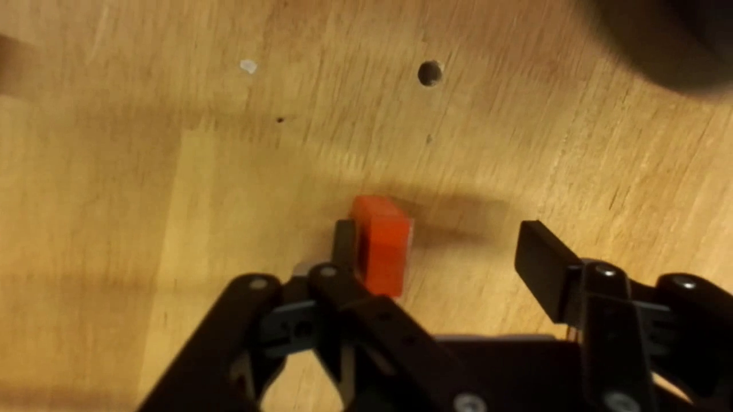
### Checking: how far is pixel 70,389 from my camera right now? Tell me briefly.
Pixel 70,389 sits 6.7 in from the camera.

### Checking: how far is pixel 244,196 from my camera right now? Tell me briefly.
Pixel 244,196 sits 6.4 in from the camera.

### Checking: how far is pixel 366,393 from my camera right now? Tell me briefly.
Pixel 366,393 sits 3.2 in from the camera.

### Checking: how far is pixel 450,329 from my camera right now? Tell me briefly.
Pixel 450,329 sits 8.0 in from the camera.

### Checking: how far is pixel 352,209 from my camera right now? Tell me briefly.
Pixel 352,209 sits 6.8 in from the camera.

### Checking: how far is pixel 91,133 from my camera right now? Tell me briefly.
Pixel 91,133 sits 5.7 in from the camera.

